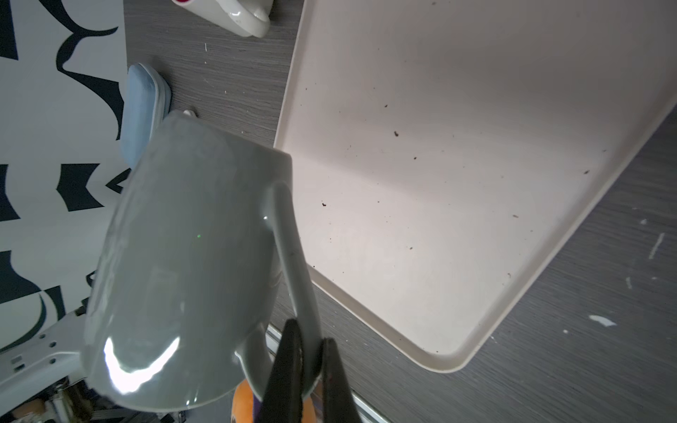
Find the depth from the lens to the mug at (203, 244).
9.1 cm

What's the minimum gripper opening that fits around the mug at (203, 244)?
7.8 cm

